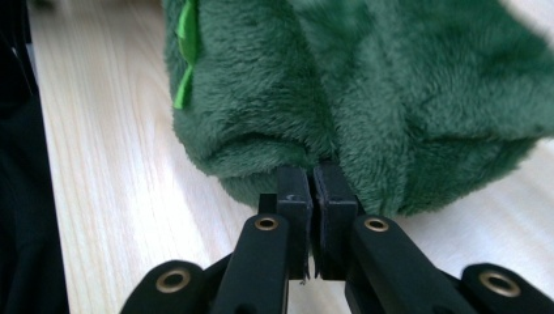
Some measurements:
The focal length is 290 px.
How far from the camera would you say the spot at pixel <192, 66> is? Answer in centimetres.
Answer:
8.7
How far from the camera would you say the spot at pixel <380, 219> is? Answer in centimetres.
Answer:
7.1
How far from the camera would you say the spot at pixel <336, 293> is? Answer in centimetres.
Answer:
11.6
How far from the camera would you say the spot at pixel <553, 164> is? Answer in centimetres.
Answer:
12.5
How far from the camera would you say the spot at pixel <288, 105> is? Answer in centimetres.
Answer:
8.4
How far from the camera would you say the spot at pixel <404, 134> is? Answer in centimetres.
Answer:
9.7
